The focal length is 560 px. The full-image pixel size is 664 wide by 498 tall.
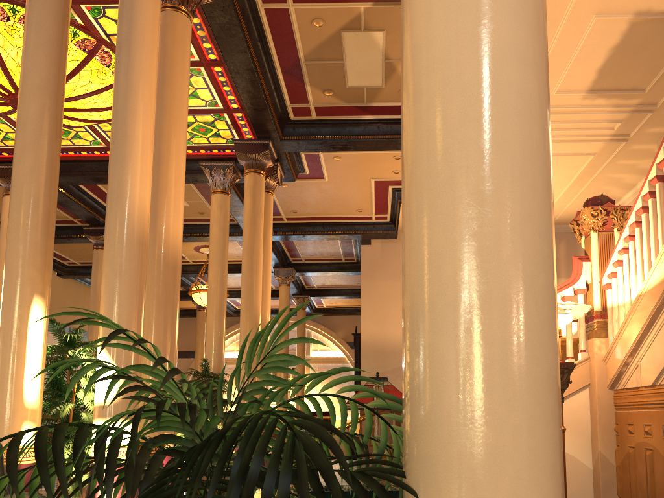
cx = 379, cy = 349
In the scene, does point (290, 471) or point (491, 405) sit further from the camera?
point (491, 405)

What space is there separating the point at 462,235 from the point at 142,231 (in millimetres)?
4323

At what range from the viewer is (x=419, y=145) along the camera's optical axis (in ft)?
4.10

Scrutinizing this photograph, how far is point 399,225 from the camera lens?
15.4 meters

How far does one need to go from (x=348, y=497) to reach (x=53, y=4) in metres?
5.41

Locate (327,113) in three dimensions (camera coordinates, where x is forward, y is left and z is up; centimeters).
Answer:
(948, 87, 397)

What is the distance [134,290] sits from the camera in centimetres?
471

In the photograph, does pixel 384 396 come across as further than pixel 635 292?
No

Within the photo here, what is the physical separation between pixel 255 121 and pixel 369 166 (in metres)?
3.01

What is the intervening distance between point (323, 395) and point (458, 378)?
0.39 metres

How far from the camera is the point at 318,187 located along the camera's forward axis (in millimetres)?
12543

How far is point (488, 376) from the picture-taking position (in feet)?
3.67

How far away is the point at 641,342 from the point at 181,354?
81.1 feet

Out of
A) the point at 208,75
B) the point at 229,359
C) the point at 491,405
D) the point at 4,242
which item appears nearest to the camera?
the point at 491,405

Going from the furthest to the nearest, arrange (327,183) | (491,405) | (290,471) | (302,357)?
1. (302,357)
2. (327,183)
3. (491,405)
4. (290,471)

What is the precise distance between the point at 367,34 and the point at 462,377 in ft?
25.3

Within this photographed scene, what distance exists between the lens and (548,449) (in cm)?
114

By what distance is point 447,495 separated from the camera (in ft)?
3.67

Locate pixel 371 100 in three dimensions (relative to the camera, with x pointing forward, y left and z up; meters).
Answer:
(9.13, 0.13, 4.03)

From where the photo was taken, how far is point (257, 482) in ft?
3.82

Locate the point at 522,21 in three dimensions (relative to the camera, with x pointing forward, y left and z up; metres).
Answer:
(1.23, -0.31, 0.72)

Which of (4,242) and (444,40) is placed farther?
(4,242)

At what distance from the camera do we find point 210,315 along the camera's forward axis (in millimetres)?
10322
